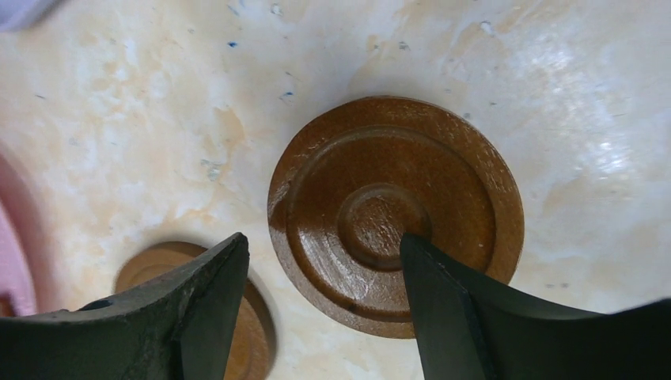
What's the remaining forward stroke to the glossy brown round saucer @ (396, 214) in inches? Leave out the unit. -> 0.2
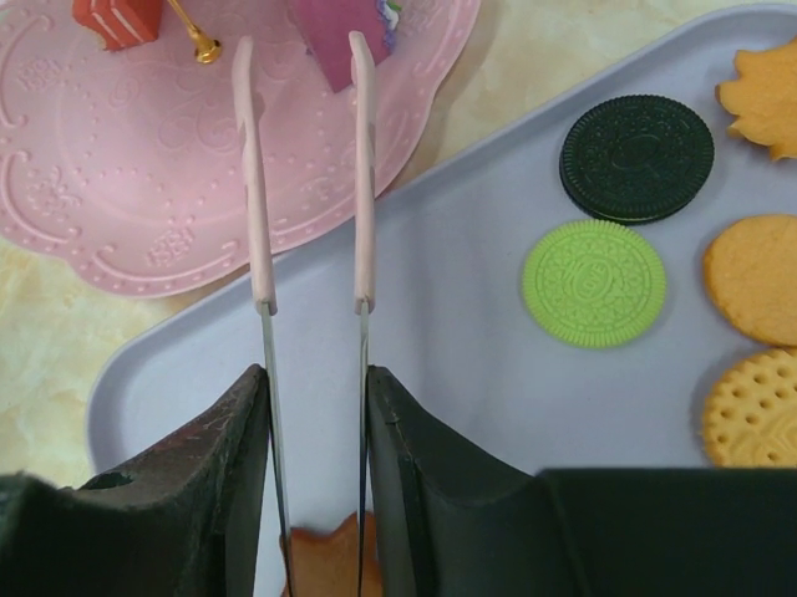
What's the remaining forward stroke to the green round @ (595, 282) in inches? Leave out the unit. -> 1.5
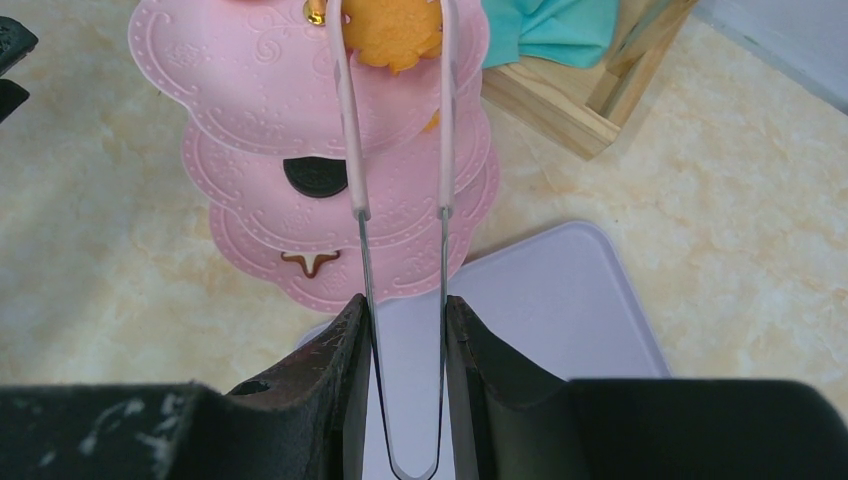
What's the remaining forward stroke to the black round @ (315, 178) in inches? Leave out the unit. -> 5.1
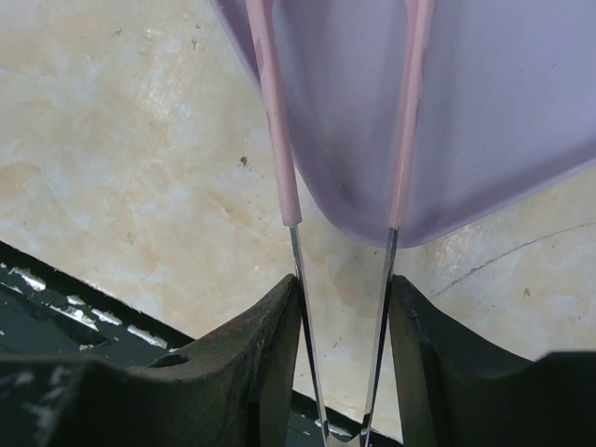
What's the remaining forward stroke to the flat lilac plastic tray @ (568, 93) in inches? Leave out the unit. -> 2.3
